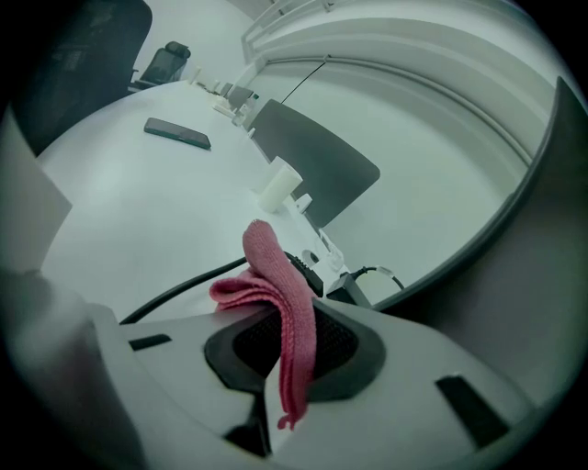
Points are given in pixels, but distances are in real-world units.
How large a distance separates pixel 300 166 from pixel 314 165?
5.9 cm

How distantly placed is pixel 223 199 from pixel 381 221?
57.0 centimetres

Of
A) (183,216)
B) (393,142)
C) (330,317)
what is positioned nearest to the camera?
(330,317)

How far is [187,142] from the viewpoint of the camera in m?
0.241

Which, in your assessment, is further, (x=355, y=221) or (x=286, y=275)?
(x=355, y=221)

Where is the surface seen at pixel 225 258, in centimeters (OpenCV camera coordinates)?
(-9.2, 3.3, 16.3)

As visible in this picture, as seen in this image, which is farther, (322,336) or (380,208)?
(380,208)

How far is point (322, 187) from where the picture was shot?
17.65 inches

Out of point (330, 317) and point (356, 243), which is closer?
point (330, 317)

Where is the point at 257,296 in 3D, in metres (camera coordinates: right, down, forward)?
(-0.028, 0.045, 0.091)

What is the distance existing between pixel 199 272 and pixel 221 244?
0.051 m

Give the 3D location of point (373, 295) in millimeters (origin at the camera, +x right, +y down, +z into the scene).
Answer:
(324, 271, 522)

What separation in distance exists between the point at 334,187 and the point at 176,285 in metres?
0.441

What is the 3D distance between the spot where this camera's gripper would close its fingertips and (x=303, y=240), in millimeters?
243

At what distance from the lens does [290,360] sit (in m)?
0.075

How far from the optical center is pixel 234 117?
67.5cm

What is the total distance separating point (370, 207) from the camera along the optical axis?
561 mm

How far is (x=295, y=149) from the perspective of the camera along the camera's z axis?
20.27 inches

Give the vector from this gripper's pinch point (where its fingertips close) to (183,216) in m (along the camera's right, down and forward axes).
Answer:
(-0.143, -0.074, 0.045)

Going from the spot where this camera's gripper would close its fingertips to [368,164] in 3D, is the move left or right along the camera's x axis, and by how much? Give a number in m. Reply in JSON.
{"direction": "right", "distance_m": 0.219}

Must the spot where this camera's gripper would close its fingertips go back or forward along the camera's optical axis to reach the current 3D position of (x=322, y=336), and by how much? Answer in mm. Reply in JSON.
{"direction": "back", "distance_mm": 26}

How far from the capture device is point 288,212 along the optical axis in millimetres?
394

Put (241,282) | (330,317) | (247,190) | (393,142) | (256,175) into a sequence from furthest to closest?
(393,142), (256,175), (247,190), (241,282), (330,317)

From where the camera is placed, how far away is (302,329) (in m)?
0.081

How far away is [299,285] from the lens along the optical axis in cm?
9.2

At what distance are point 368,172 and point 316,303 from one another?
408 mm

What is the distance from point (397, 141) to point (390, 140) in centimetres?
3.1
